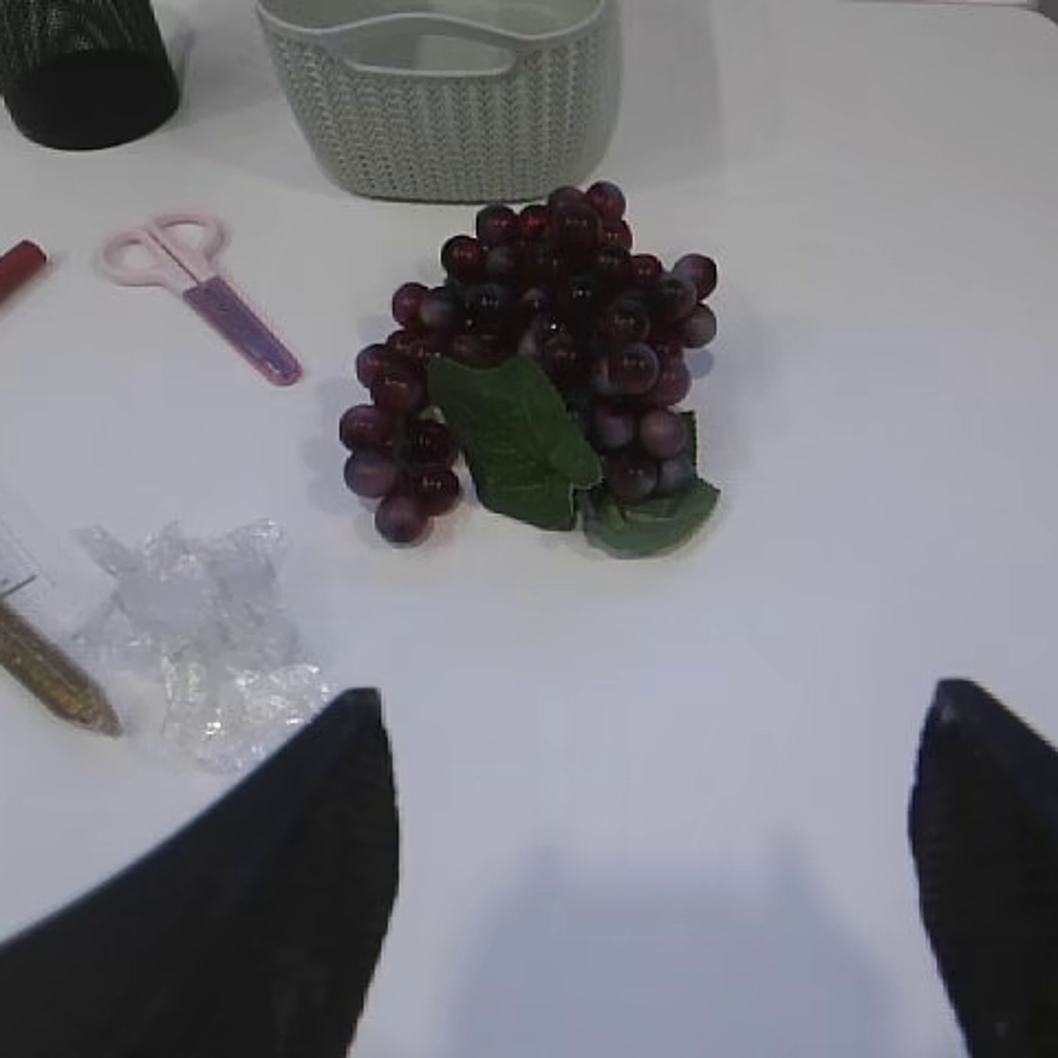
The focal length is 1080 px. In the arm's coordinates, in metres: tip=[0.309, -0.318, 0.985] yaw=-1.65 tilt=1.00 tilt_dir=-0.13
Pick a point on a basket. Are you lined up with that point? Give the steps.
Basket: at (444, 100)
Where the gripper would land, going straight down: (584, 1001)
Offset right in the image ≈ -0.067 m
Offset up in the image ≈ 0.348 m
Image right, in the arm's axes = (cos(yaw), sin(yaw)) = (cos(-1.65), sin(-1.65)) = (-0.079, -0.997)
Image up, in the arm's axes = (-sin(yaw), cos(yaw)) = (0.997, -0.079)
Move = offset right × image right + offset up × image up = -0.067 × (-0.079, -0.997) + 0.348 × (0.997, -0.079) = (0.352, 0.039) m
Target = tip + move = (0.309, -0.318) + (0.352, 0.039) = (0.661, -0.279) m
Length of the move = √(0.352² + 0.039²) = 0.354 m
Lined up (within 0.02 m)? 0.354 ≥ 0.02, so no
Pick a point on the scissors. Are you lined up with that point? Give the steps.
Scissors: at (184, 265)
Where the gripper would land, going straight down: (584, 1001)
Offset right in the image ≈ -0.179 m
Offset up in the image ≈ 0.301 m
Image right, in the arm's axes = (cos(yaw), sin(yaw)) = (cos(-1.65), sin(-1.65)) = (-0.079, -0.997)
Image up, in the arm's axes = (-sin(yaw), cos(yaw)) = (0.997, -0.079)
Move = offset right × image right + offset up × image up = -0.179 × (-0.079, -0.997) + 0.301 × (0.997, -0.079) = (0.314, 0.155) m
Target = tip + move = (0.309, -0.318) + (0.314, 0.155) = (0.623, -0.163) m
Length of the move = √(0.314² + 0.155²) = 0.350 m
Lined up (within 0.02 m)? 0.350 ≥ 0.02, so no
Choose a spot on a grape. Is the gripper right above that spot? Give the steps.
Grape: at (371, 472)
Where the gripper would land, going straight down: (584, 1001)
Offset right in the image ≈ -0.079 m
Offset up in the image ≈ 0.170 m
Image right, in the arm's axes = (cos(yaw), sin(yaw)) = (cos(-1.65), sin(-1.65)) = (-0.079, -0.997)
Image up, in the arm's axes = (-sin(yaw), cos(yaw)) = (0.997, -0.079)
Move = offset right × image right + offset up × image up = -0.079 × (-0.079, -0.997) + 0.170 × (0.997, -0.079) = (0.176, 0.065) m
Target = tip + move = (0.309, -0.318) + (0.176, 0.065) = (0.485, -0.253) m
Length of the move = √(0.176² + 0.065²) = 0.188 m
Lined up (within 0.02 m)? 0.188 ≥ 0.02, so no
